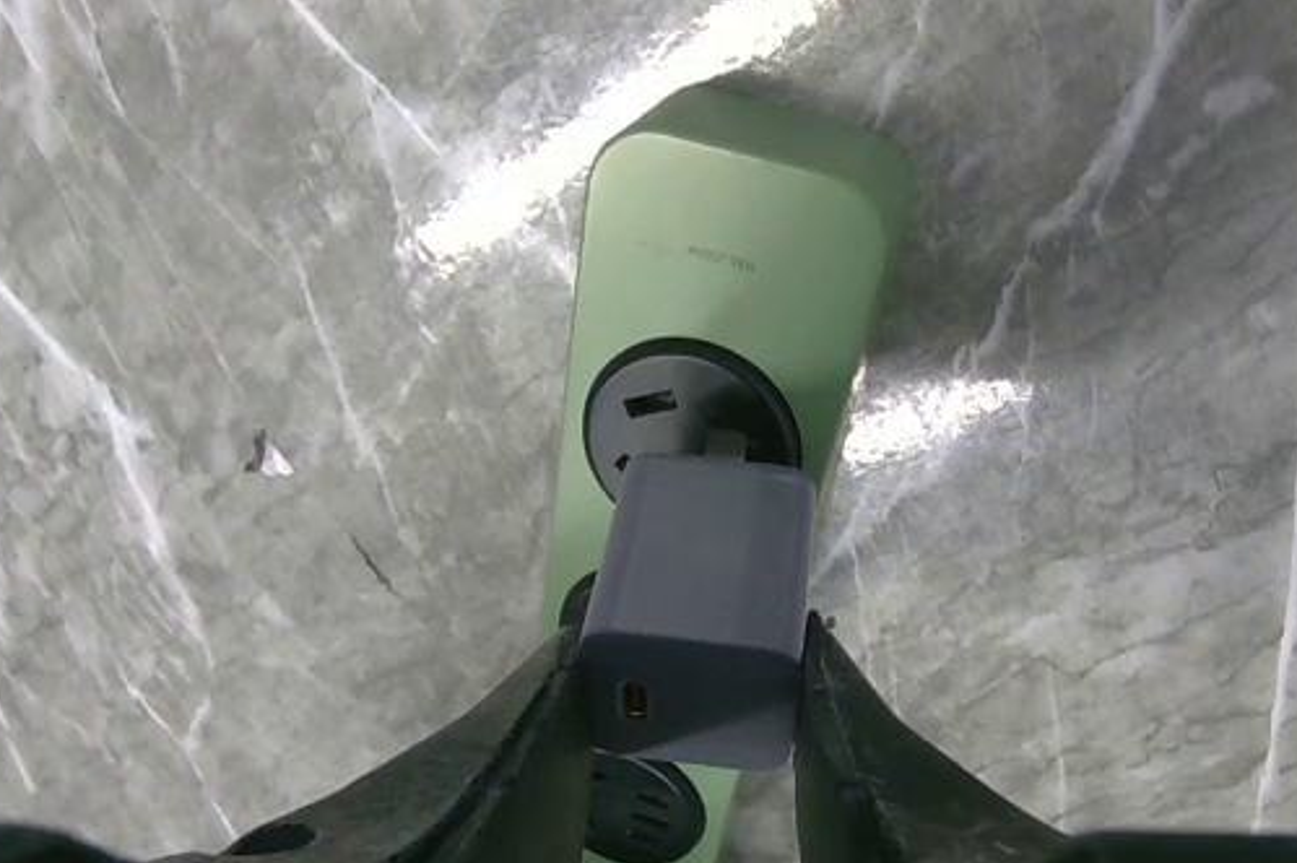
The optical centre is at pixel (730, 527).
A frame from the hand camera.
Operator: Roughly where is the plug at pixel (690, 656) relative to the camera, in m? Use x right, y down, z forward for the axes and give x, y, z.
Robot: [-0.005, 0.016, 0.128]
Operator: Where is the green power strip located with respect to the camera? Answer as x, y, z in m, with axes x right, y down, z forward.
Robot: [0.003, -0.044, 0.146]
